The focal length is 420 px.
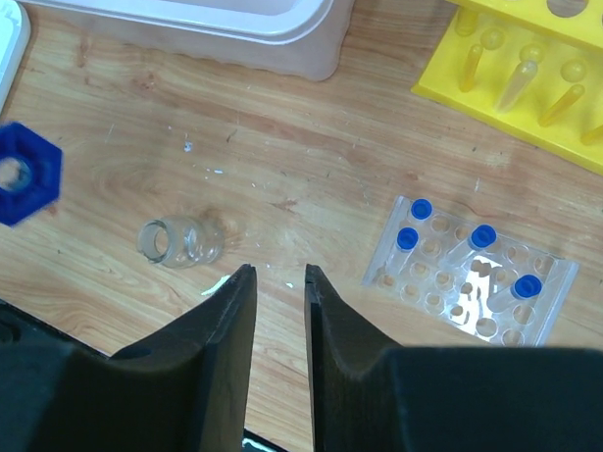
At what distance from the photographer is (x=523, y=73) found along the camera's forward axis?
0.831 feet

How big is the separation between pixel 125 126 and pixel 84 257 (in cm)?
14.1

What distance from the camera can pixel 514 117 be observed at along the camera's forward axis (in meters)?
0.321

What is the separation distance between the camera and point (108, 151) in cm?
42.9

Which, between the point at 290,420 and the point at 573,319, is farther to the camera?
the point at 290,420

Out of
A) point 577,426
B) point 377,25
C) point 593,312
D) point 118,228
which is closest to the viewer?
point 577,426

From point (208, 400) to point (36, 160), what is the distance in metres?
0.217

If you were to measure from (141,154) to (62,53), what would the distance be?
0.511 feet

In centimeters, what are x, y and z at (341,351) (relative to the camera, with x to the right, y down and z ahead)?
(0.7, 2.2, 7.4)

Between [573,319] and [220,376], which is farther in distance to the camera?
[573,319]

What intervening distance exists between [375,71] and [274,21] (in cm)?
15.3

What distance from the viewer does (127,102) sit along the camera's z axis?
0.425m

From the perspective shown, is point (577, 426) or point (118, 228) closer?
point (577, 426)

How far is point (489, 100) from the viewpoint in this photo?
12.77 inches

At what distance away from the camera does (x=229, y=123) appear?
1.297ft

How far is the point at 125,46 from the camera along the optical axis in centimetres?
42.8

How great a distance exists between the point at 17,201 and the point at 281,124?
8.72 inches

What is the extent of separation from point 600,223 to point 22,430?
37.6 centimetres

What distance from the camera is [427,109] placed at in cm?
35.0

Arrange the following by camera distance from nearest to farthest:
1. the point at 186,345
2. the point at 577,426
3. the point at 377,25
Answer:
the point at 577,426, the point at 186,345, the point at 377,25

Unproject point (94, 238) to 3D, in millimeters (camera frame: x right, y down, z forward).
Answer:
(-213, 13, 430)

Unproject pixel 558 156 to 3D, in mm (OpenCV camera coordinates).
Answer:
(198, -54, 324)

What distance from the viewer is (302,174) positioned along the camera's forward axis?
376 millimetres
